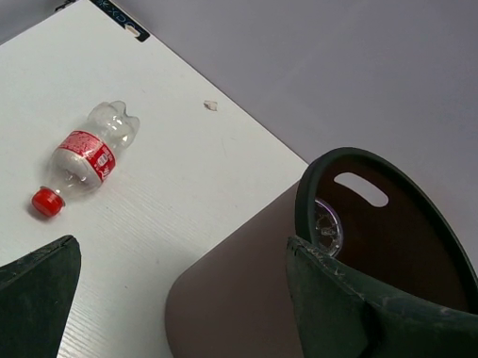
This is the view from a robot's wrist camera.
How far ahead of your fingertips is the dark maroon-brown cylindrical plastic bin @ 232,333, counting only the way the gripper faces?
[A] 1.0 inches [B] 0.3 inches [C] 0.6 inches
[A]
Do you know how far the fingertips are from the red label @ 81,142?
[A] 5.2 inches [B] 7.7 inches [C] 11.5 inches [D] 17.2 inches
[C]
How far do the fingertips need to slide left or right to match up with the dark maroon-brown cylindrical plastic bin @ 232,333?
[A] right by 1.4 inches [B] left by 1.4 inches
[A]
